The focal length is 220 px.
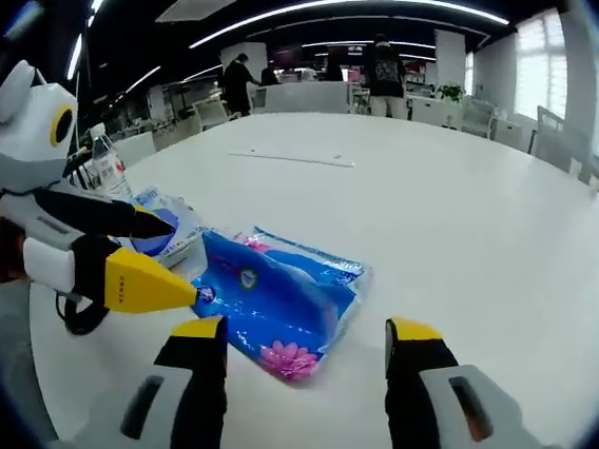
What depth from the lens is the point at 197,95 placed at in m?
4.41

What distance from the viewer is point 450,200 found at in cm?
25.8

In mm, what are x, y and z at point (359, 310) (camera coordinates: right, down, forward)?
(44, 64, 152)

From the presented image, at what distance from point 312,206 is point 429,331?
21.2 cm

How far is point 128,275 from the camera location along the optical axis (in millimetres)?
73

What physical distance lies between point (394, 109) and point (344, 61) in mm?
1160

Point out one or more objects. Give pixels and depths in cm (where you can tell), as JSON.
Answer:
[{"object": "clear water bottle", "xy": [108, 168]}, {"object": "white pack", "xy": [184, 245], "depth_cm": 20.2}]

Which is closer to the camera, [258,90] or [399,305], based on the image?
[399,305]

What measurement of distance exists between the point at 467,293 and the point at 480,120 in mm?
2985

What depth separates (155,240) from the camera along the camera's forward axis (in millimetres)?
226

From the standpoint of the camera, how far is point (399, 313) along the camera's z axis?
144mm

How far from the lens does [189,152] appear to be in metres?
0.59

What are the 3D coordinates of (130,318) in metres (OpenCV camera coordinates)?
(-0.160, 0.089, 0.150)

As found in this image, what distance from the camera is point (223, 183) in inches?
14.05

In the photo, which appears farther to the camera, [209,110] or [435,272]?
[209,110]

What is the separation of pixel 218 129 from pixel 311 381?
0.95m

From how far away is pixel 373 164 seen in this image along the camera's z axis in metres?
0.37

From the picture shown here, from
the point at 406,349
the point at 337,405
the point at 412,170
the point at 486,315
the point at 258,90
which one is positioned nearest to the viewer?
the point at 406,349
